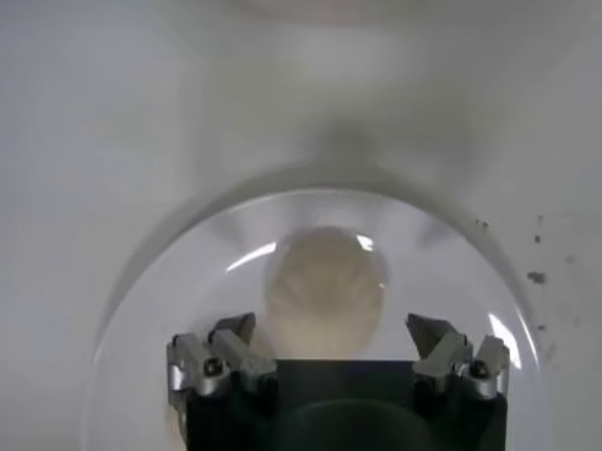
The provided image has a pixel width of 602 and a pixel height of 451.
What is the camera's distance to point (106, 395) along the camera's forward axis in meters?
0.27

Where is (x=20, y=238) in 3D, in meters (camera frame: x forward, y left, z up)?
(0.283, 0.195, -0.009)

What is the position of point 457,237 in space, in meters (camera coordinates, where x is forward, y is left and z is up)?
(0.287, -0.114, -0.008)

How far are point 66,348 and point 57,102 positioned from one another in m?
0.17

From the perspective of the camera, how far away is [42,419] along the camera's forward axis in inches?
10.96

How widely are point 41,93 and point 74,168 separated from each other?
0.191ft

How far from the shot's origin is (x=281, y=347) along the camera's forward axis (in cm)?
28.4

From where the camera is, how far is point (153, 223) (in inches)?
11.25

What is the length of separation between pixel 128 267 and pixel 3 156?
0.383 feet

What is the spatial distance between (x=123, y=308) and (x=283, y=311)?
0.11 m

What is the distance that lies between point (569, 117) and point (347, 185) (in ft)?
0.59

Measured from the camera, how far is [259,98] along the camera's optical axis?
291 millimetres

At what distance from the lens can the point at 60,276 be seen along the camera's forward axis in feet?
0.93

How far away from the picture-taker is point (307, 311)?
0.28m

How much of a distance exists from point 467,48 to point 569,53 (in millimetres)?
81

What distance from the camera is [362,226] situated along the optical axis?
0.938 ft

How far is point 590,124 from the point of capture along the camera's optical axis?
299mm

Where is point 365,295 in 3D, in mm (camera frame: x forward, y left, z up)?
(287, -47, -51)
